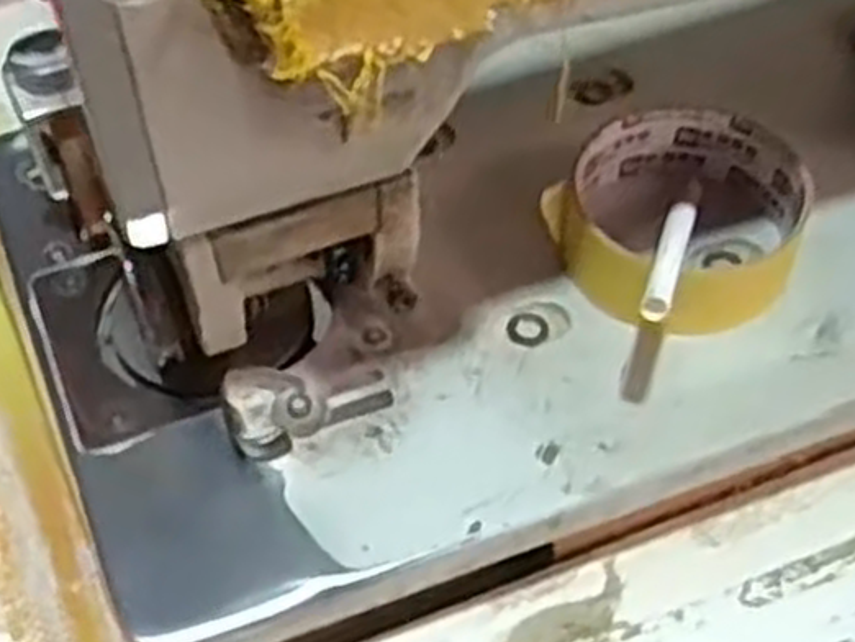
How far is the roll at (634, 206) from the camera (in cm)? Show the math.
Edge pixels: (540, 206), (812, 206)
True size ≈ 9.4 cm
Size in the image = 812 - 540 = 272 px
Focal length ≈ 1220 px
Depth = focal length * true size / size in the image = 1220 * 9.4 / 272 = 42.2 cm
